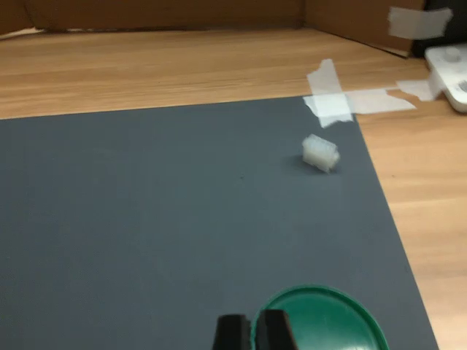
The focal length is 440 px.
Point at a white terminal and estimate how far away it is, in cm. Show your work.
Position in the image: (320, 153)
Endpoints: (302, 144), (337, 162)
Span in pixels = √((337 - 302)² + (162 - 144)²) = 39 px
Physical span ≈ 3.2 cm
Depth = focal length × physical span / span in pixels = 440 × 3.2 / 39 = 36.1 cm
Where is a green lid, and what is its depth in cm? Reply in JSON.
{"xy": [328, 321], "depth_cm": 29.5}
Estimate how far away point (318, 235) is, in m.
0.34
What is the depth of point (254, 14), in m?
0.51
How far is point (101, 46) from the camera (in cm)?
50.1
